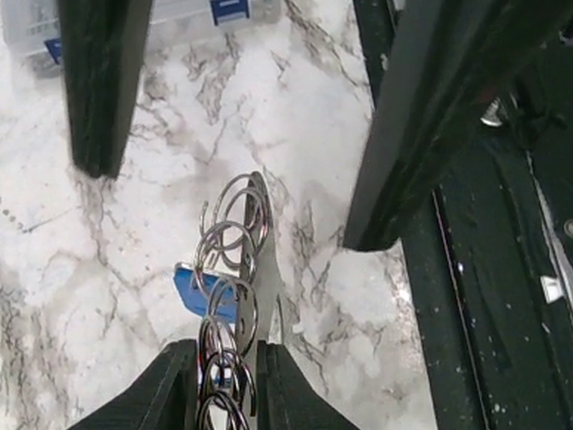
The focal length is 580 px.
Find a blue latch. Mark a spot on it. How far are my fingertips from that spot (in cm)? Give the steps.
Where the fingertips would meet: at (228, 358), depth ~ 14.9 cm
Blue latch: at (228, 8), depth ~ 40.1 cm
Forward = object depth - fingertip depth = 40.1 - 14.9 = 25.2 cm
Right of the fingertips ~ -1.2 cm
Down from the fingertips ~ -21.1 cm
Total distance = sqrt(forward**2 + right**2 + down**2) = sqrt(25.2**2 + (-1.2)**2 + (-21.1)**2) = 32.9 cm
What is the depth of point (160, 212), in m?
0.394
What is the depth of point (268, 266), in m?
0.168
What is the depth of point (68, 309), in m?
0.377
